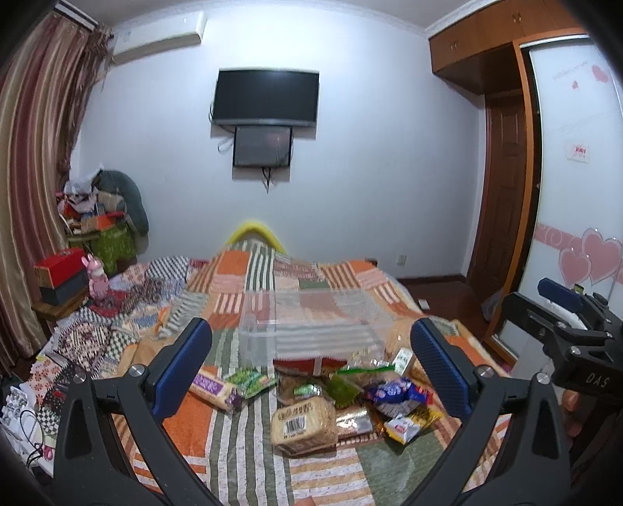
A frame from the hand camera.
The picture puts the spot at pixel (194, 236) at a depth of 1.7 m.
The range from the camera to the spot at pixel (405, 76) is 1.5 m.
For the spot at pixel (140, 213) versus the spot at pixel (418, 259), closer to the camera is the spot at pixel (140, 213).
The range from the camera to the spot at pixel (327, 53) is 1.4 m.
In camera coordinates, the spot at pixel (409, 251) has a depth of 2.0 m.
By my estimate, the spot at pixel (139, 213) is 1.4 m from the camera.
Between the spot at pixel (140, 213) and the spot at pixel (194, 236), the distance is 0.5 m.
